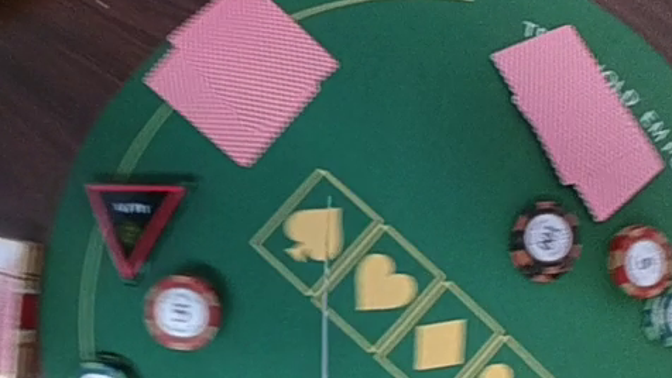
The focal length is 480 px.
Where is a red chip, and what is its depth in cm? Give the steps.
Position in the image: (181, 303)
Edge pixels: (182, 275), (182, 350)
Span in the image = 350 - 275 = 75 px
Actual span ~ 4.0 cm
Depth = focal length * actual span / span in the image = 480 * 4.0 / 75 = 25.6 cm
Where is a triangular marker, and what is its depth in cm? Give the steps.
Position in the image: (133, 215)
Edge pixels: (134, 277), (136, 185)
Span in the image = sqrt((136 - 134)**2 + (277 - 185)**2) = 92 px
Actual span ~ 5.2 cm
Depth = focal length * actual span / span in the image = 480 * 5.2 / 92 = 27.1 cm
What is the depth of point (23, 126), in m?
0.284
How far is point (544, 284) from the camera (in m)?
0.245
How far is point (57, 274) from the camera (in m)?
0.271
